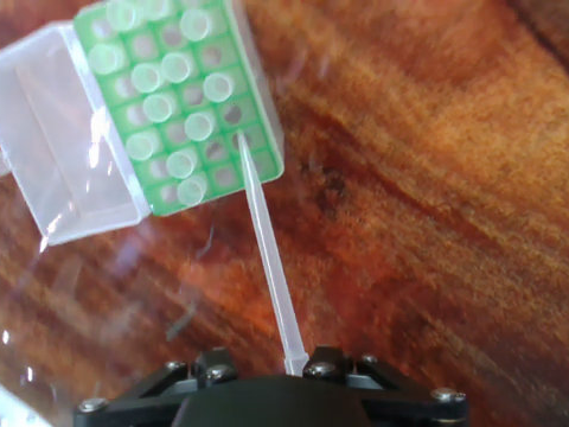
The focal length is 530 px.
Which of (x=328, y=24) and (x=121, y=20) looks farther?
(x=328, y=24)

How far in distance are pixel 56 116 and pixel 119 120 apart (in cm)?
10.6

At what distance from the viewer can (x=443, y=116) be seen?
445 mm

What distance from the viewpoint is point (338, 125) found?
0.447 meters

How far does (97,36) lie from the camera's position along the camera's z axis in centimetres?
30.1

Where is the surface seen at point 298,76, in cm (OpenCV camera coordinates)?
(1.1, -11.2, 43.9)

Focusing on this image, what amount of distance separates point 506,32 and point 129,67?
0.979 ft

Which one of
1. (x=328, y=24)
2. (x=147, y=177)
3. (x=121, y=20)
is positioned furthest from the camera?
(x=328, y=24)

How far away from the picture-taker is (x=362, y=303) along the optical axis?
48.4 cm

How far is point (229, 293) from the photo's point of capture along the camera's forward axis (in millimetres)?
484

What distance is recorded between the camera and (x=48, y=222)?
0.380 metres

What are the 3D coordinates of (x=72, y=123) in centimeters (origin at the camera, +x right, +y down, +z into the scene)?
(-15.6, -6.6, 39.5)

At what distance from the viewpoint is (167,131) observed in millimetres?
314

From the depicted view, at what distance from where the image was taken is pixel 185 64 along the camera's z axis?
0.300m

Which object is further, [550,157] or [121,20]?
[550,157]

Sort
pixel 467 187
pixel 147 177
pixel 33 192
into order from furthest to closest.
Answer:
pixel 467 187 → pixel 33 192 → pixel 147 177

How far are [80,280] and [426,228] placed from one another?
0.311m

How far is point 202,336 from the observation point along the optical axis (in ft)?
1.620

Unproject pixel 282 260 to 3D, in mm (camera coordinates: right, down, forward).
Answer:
(-2, 42, 476)

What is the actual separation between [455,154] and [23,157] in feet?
1.102

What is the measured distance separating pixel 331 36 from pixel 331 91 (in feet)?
0.143

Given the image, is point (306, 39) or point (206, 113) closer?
point (206, 113)

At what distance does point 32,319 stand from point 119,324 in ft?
0.258
